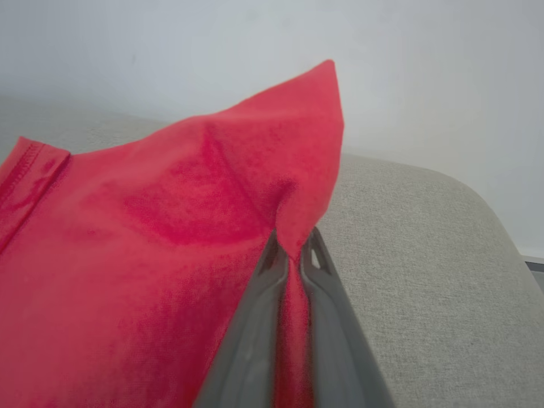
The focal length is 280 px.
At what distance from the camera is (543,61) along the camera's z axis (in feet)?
1.105

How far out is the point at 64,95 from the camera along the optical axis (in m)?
0.451

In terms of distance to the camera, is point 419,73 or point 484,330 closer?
point 484,330

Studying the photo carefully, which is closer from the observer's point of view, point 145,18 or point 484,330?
point 484,330

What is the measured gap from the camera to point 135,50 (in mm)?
401

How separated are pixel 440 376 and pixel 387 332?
3.9 centimetres

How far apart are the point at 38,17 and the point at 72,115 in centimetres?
19.0

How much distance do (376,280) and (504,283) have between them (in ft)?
0.416

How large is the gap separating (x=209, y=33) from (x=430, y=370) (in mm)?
425

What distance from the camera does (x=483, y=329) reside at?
0.574ft

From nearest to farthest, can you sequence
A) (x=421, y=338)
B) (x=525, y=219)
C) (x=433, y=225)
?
(x=421, y=338) → (x=433, y=225) → (x=525, y=219)

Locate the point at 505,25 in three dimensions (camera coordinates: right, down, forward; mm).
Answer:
(290, -224, 321)

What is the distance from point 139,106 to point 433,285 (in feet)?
1.500

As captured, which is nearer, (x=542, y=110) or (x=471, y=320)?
(x=471, y=320)

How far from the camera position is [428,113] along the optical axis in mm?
404

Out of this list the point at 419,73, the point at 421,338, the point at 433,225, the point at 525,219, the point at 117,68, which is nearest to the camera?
the point at 421,338

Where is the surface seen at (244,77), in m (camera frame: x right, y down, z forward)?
(-0.036, -0.175, 0.406)

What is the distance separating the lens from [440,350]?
161 mm

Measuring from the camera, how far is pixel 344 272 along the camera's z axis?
0.193 meters

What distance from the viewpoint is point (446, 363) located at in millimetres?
156

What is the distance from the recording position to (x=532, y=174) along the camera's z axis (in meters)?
0.444

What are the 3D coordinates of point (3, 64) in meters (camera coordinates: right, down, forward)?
(-0.377, -0.195, 0.429)

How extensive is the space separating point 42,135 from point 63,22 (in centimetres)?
21.5
